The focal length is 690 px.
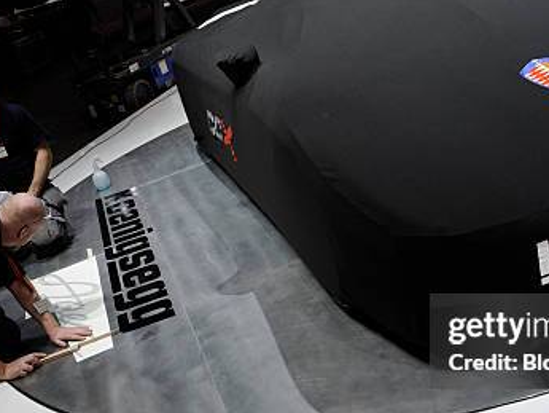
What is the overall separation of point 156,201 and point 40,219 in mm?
1368

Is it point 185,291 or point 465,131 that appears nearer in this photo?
point 465,131

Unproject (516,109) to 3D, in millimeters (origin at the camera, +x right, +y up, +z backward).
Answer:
(722, 291, -2008)

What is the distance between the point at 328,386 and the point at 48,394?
3.57ft

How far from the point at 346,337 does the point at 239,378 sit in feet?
1.24

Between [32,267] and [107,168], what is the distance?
122 cm

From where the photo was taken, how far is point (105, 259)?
3.43m

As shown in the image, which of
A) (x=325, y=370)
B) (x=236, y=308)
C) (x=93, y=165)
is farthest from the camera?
(x=93, y=165)

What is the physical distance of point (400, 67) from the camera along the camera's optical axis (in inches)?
90.7

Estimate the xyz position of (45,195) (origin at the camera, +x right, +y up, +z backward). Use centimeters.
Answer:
(-123, 6, -386)

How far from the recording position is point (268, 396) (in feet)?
7.08

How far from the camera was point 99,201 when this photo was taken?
165 inches

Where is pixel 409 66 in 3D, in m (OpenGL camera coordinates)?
(0.46, 0.47, -2.30)

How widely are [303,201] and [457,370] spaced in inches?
29.2

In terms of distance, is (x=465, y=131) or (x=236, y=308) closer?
(x=465, y=131)

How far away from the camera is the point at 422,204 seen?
1.86 meters

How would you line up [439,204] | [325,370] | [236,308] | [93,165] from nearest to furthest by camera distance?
[439,204], [325,370], [236,308], [93,165]

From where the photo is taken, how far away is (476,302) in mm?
1894

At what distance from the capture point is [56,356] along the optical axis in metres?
2.76

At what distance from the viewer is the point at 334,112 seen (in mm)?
2221

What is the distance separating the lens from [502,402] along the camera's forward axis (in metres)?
1.86

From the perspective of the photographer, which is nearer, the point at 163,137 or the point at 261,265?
the point at 261,265

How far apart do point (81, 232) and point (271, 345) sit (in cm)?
180
